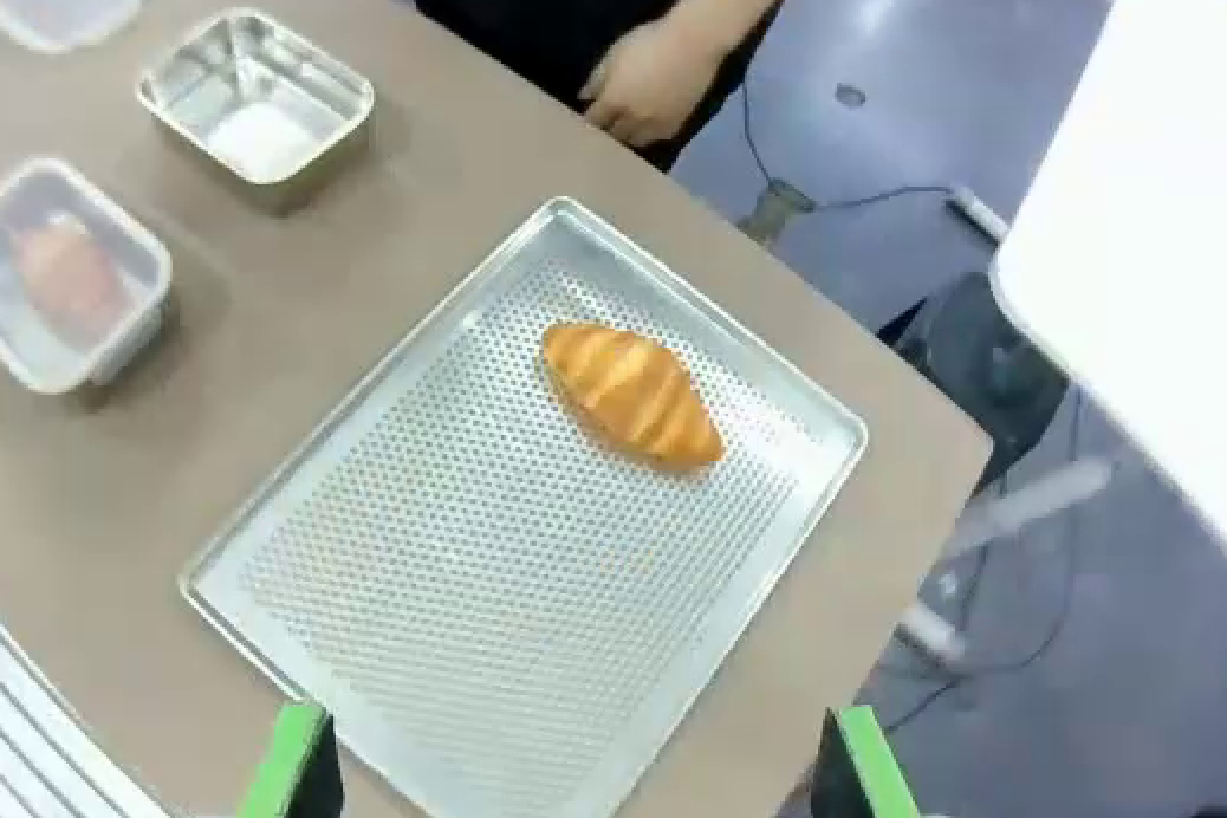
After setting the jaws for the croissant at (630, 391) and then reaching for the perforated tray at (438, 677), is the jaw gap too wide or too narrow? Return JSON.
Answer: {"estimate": "too narrow"}
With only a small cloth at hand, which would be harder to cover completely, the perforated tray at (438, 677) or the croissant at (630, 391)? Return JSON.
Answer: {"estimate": "the perforated tray"}
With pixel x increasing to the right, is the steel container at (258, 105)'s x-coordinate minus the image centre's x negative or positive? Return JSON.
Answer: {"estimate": "negative"}
